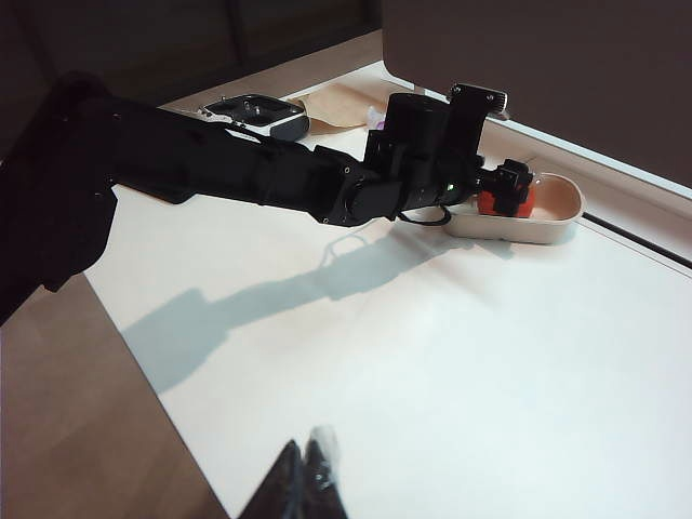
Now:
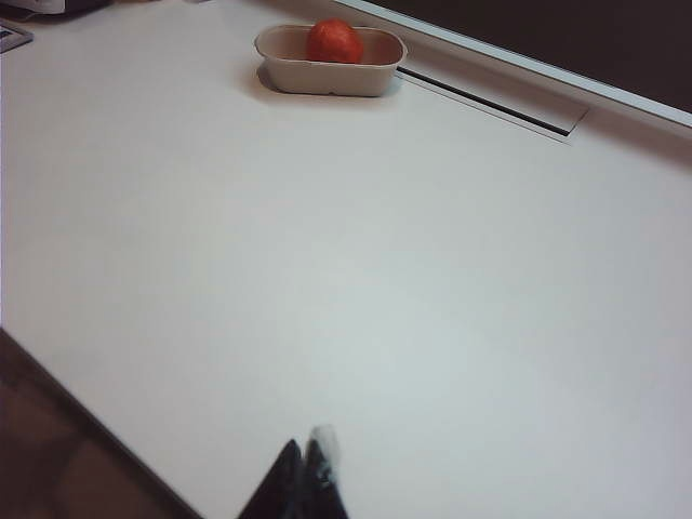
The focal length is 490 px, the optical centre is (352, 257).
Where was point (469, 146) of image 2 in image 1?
[653, 314]
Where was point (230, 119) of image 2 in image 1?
[401, 266]
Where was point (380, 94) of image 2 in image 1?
[551, 243]
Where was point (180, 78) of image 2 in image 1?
hidden
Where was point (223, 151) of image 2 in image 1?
[393, 304]
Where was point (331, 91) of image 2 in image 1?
[499, 238]
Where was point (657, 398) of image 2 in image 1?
out of view
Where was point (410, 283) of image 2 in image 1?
[581, 492]
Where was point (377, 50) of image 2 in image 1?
[550, 194]
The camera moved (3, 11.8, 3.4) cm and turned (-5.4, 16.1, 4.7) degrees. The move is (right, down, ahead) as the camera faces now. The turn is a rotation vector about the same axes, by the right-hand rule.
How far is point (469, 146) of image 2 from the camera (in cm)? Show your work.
In image 1: (653, 314)
Lens distortion: small
Corrected for the turn = (653, 314) rotated by (5.4, -16.1, -4.7) degrees = (488, 247)
Parallax in y = 247 - 146 = 101 px
Pixels from centre = 247 - 257 = -10 px
Depth = (focal length * move down - pixels from centre * move ahead) / parallax = (490 * 11.8 - (-10) * 3.4) / 101 = (5782 - (-34)) / 101 = 5816 / 101 = 57.6 cm
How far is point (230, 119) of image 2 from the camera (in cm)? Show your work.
In image 1: (401, 266)
Lens distortion: small
Corrected for the turn = (401, 266) rotated by (5.4, -16.1, -4.7) degrees = (261, 221)
Parallax in y = 221 - 119 = 102 px
Pixels from centre = 221 - 257 = -36 px
Depth = (focal length * move down - pixels from centre * move ahead) / parallax = (490 * 11.8 - (-36) * 3.4) / 102 = (5782 - (-122.4)) / 102 = 5904.4 / 102 = 57.9 cm
